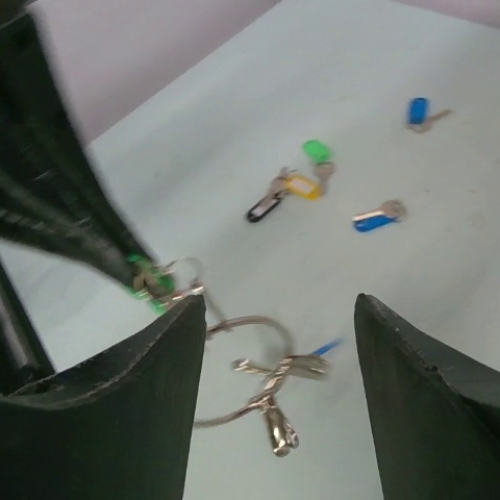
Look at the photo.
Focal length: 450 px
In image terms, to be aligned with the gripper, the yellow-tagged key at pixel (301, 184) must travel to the left.
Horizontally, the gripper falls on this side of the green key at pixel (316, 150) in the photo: left
